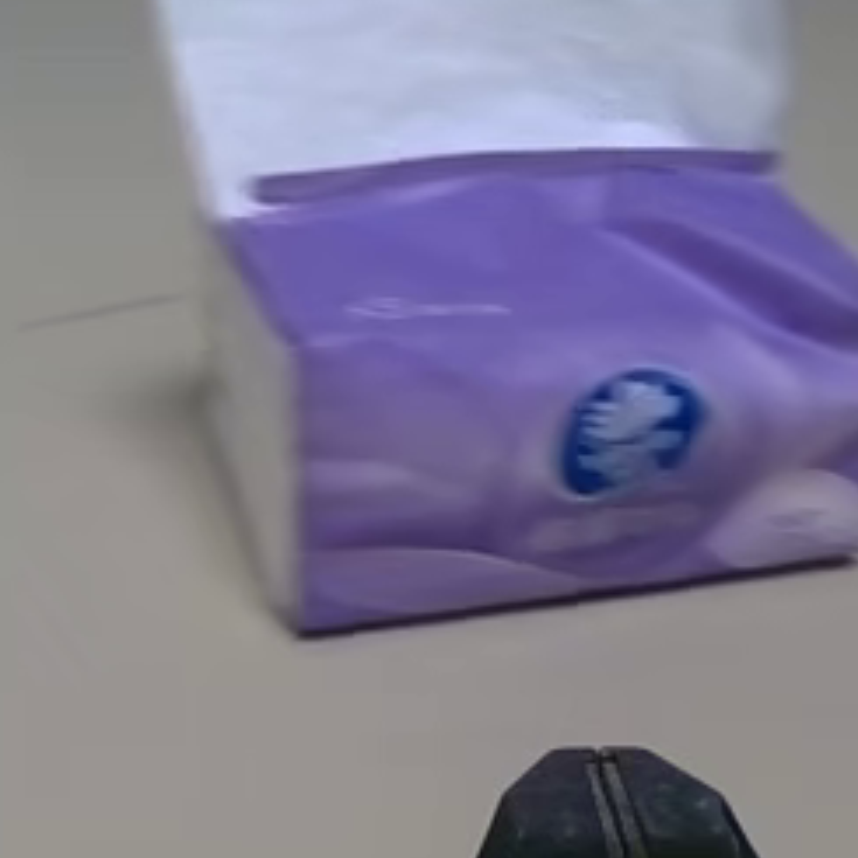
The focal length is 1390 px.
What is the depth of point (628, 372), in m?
0.23
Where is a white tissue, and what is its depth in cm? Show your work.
Position in the image: (611, 15)
Edges: (179, 98), (780, 1)
Size in pixels = sqrt((780 - 179)**2 + (98 - 1)**2) = 609 px
True size ~ 11.4 cm
Depth = focal length * true size / size in pixels = 1390 * 11.4 / 609 = 26.0 cm
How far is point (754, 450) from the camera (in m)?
0.25
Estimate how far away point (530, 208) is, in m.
0.25
